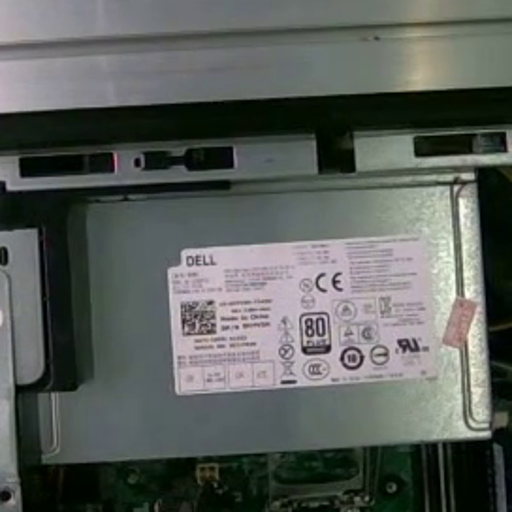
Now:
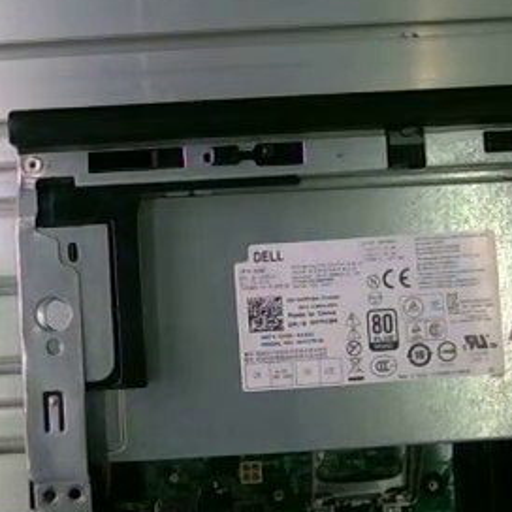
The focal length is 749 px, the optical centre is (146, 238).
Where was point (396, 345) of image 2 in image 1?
[328, 349]
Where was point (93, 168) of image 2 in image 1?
[24, 173]
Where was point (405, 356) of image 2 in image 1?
[338, 360]
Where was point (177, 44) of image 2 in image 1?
[139, 47]
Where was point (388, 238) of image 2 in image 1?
[321, 242]
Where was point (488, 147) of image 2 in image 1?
[418, 152]
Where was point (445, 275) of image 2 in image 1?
[377, 279]
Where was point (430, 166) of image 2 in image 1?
[360, 171]
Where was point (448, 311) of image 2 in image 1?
[381, 315]
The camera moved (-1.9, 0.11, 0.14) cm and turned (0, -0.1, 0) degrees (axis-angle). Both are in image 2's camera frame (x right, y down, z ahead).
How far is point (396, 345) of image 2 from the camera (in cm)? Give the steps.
Match in image 1: (328, 349)
Lens distortion: small
With the camera's turn undone = (328, 349) rotated by (0, 0.1, 0) degrees = (329, 349)
Disparity in x = 329 − 396 = -67 px
Pixels from centre = 329 − 146 = 183 px
Depth = (focal length × move right − pixels from centre × move ahead) ÷ disparity = (749 × (-1.9) − 183 × 0.14) ÷ (-67) = (-1423.1 − 25.62) ÷ (-67) = -1448.72 ÷ (-67) = 21.6 cm
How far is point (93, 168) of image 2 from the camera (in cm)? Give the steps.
Match in image 1: (24, 173)
Lens distortion: small
With the camera's turn undone = (24, 173) rotated by (0, 0.1, 0) degrees = (25, 173)
Disparity in x = 25 − 93 = -68 px
Pixels from centre = 25 − 146 = -121 px
Depth = (focal length × move right − pixels from centre × move ahead) ÷ disparity = (749 × (-1.9) − (-121) × 0.14) ÷ (-68) = (-1423.1 − (-16.94)) ÷ (-68) = -1406.16 ÷ (-68) = 20.7 cm
